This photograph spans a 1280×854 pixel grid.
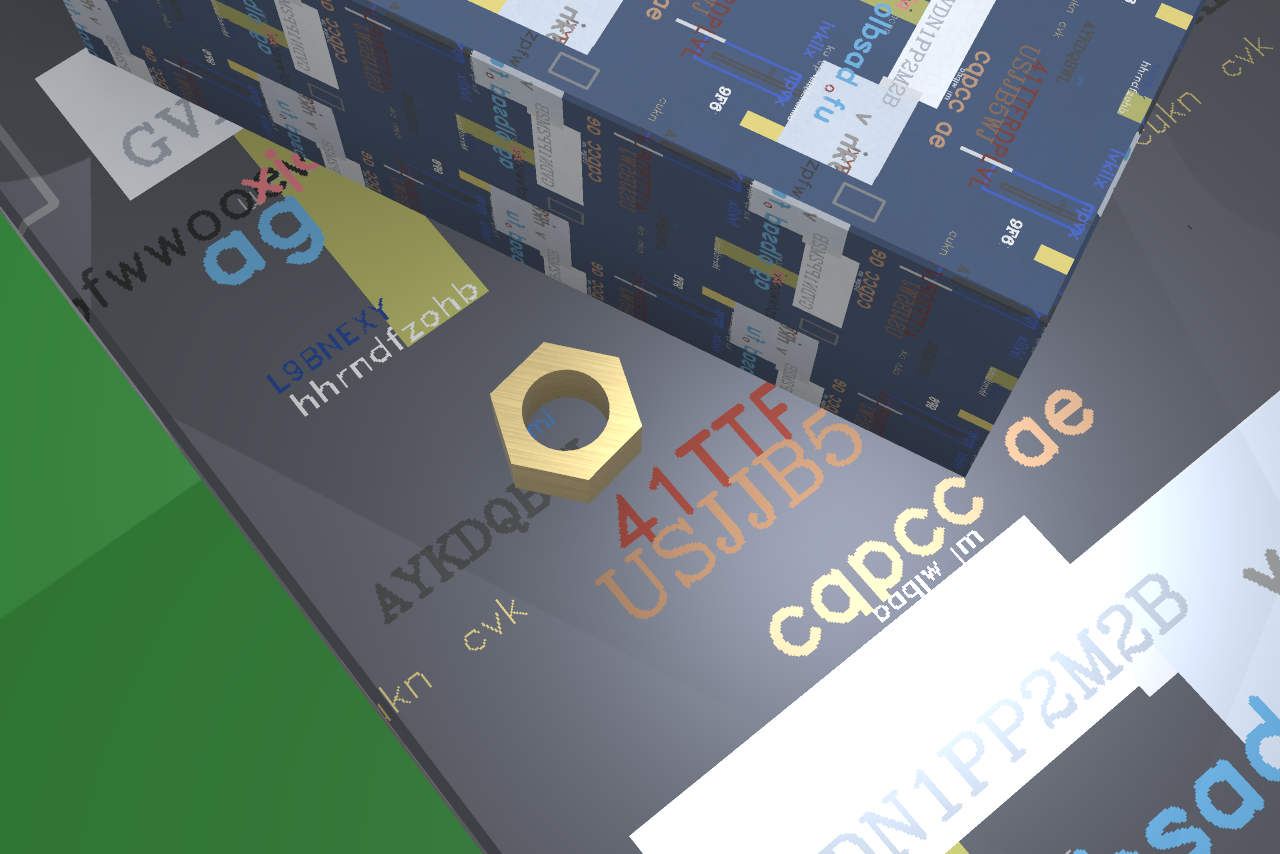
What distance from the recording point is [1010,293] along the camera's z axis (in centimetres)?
27.0

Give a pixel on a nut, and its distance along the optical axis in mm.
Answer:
(562, 381), 332 mm

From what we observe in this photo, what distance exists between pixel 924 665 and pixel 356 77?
0.497ft

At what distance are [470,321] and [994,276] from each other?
4.62 inches

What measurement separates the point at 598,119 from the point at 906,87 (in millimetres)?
51

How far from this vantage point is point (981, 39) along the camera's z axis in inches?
11.32

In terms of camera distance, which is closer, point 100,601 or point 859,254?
point 859,254

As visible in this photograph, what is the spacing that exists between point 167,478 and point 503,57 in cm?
88.2

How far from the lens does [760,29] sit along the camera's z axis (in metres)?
0.288

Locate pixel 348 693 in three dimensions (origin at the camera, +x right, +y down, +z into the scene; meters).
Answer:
(-0.181, 0.165, 1.063)

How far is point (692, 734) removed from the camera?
0.315m

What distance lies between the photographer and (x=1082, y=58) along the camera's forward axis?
11.27 inches

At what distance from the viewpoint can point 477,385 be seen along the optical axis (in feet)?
1.118

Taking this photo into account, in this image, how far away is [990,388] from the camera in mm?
297

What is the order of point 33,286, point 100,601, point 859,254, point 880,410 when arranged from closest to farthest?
point 859,254 < point 880,410 < point 100,601 < point 33,286

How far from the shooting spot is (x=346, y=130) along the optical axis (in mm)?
337

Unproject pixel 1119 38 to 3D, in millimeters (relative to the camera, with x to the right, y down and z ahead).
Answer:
(81, -65, 288)

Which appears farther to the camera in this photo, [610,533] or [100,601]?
[100,601]
